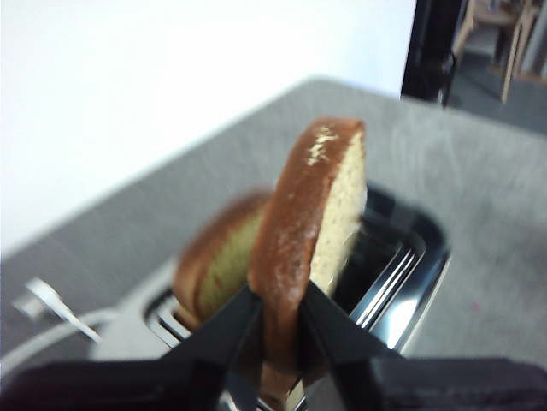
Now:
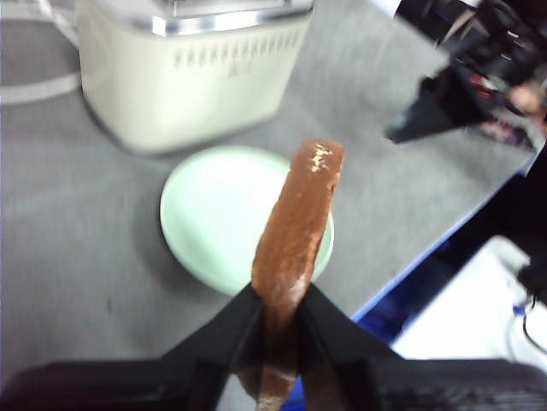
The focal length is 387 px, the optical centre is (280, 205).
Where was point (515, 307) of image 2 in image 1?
out of view
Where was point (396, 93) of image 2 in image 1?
[516, 226]
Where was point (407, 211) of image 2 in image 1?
out of view
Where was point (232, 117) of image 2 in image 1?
out of view
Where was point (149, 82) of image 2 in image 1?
out of view
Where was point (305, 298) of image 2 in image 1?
on the gripper
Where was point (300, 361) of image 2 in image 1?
on the gripper
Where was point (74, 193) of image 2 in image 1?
out of view
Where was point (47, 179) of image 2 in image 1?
out of view
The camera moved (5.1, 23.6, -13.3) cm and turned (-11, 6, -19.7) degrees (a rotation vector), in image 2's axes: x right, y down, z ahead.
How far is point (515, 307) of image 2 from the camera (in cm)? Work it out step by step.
In image 1: out of view, so can't triangulate
Estimated depth ~ 51.9 cm
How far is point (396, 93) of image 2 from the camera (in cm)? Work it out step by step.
In image 1: (516, 226)
Lens distortion: small
Corrected for the turn = (516, 226) rotated by (11, -6, 19.7) degrees = (455, 221)
Disparity in y = 221 - 93 = 128 px
Pixels from centre = 221 - 205 = 16 px
Depth = (focal length * move down - pixels from centre * move ahead) / disparity = (387 * 23.6 - 16 * (-13.3)) / 128 = (9133.2 - (-212.8)) / 128 = 9346 / 128 = 73.0 cm
